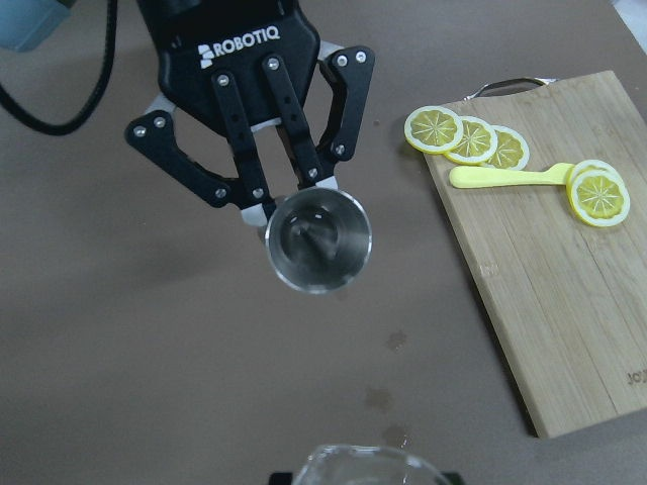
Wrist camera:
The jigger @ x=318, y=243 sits twenty-four centimetres from the camera.
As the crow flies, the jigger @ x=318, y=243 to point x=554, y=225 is thirty centimetres.
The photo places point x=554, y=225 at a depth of forty-four centimetres.
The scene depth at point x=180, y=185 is forty-seven centimetres.
